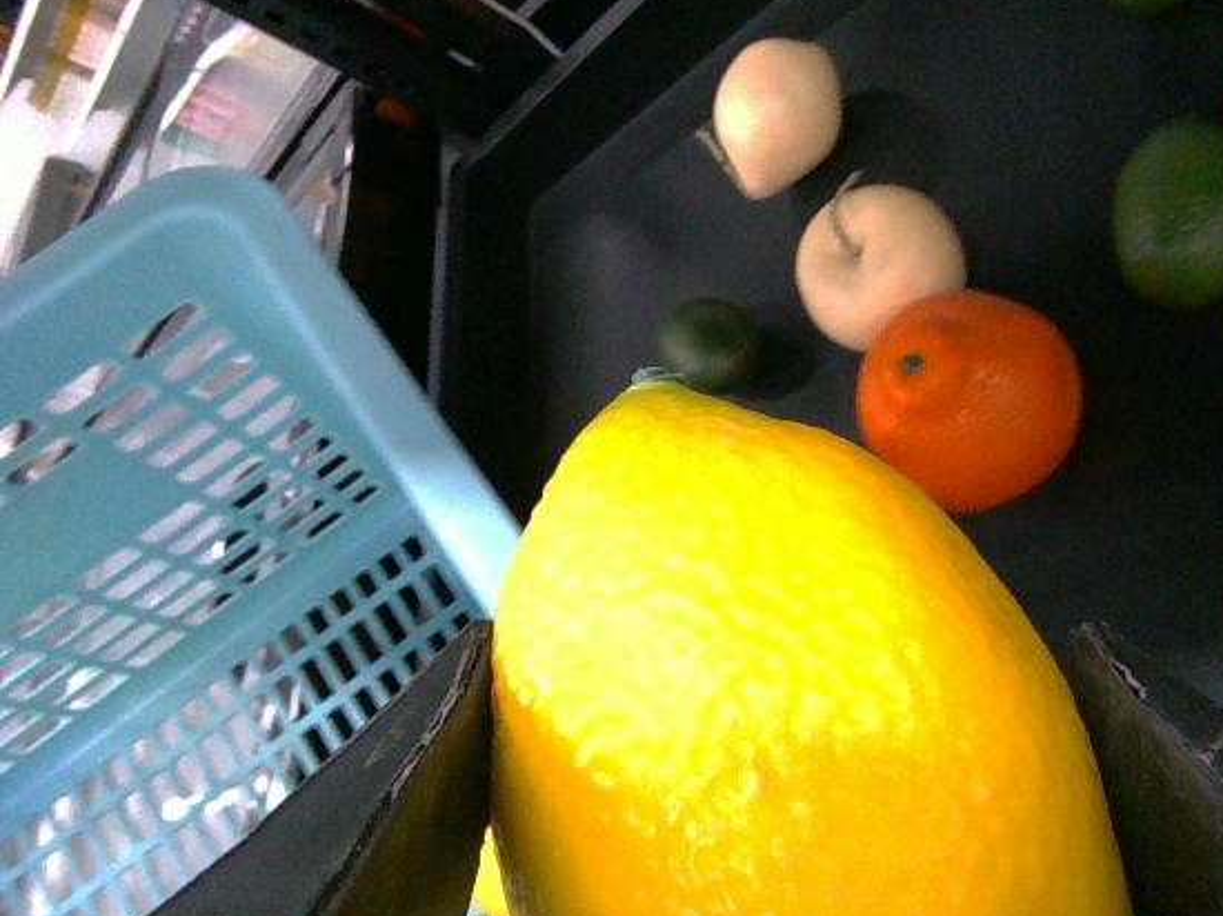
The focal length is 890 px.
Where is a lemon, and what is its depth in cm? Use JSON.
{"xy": [801, 692], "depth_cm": 7.3}
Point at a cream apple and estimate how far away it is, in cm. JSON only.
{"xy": [879, 267], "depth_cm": 42.6}
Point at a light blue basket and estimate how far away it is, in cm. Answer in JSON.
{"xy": [203, 492], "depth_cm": 32.8}
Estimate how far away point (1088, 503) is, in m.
0.386
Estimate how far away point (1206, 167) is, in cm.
34.5
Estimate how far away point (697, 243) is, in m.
0.623
